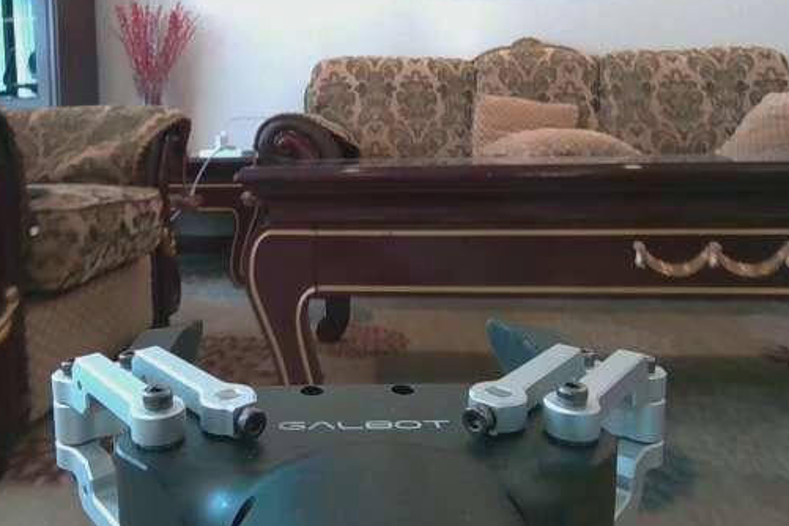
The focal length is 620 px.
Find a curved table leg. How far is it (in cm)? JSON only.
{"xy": [279, 282], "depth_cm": 103.5}
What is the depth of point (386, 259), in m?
1.01
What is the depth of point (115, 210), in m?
1.35
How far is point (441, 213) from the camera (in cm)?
98.9
